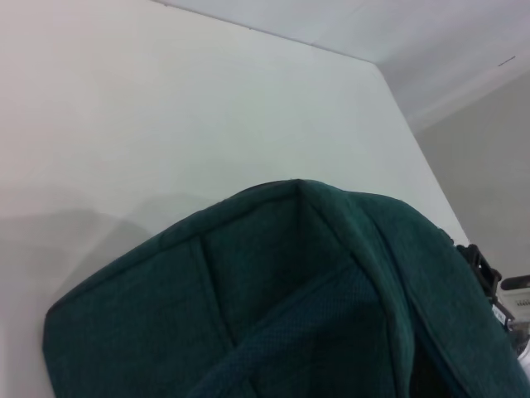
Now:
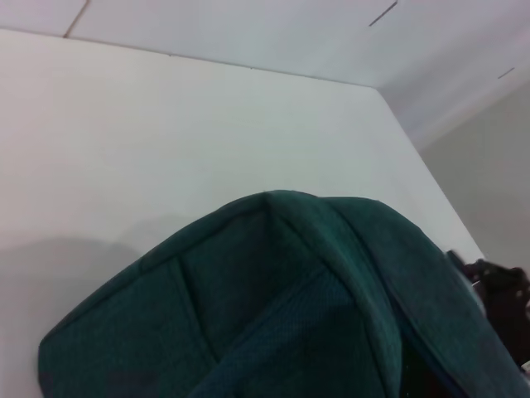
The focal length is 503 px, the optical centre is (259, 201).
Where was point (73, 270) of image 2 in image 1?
[50, 216]
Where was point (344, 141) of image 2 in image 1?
[339, 113]
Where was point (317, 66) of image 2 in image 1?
[318, 34]
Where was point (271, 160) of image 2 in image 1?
[264, 125]
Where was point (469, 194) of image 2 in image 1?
[458, 181]
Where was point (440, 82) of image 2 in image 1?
[441, 64]
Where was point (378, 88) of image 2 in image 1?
[378, 63]
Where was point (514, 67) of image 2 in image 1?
[515, 55]
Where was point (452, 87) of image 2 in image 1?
[452, 70]
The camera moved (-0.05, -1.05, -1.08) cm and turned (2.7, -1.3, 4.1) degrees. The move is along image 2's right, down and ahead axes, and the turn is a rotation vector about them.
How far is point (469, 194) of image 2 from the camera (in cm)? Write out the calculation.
Match in image 1: (458, 181)
Lens distortion: small
Corrected for the turn = (458, 181) rotated by (-2.7, 1.3, -4.1) degrees = (470, 190)
Disparity in y = 190 - 194 = -4 px, too small to triangulate
Estimated depth ~ 165.9 cm
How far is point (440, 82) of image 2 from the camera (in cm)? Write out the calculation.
Match in image 1: (441, 64)
Lens distortion: small
Corrected for the turn = (441, 64) rotated by (-2.7, 1.3, -4.1) degrees = (442, 75)
Disparity in y = 75 - 82 = -7 px, too small to triangulate
Estimated depth ~ 104.5 cm
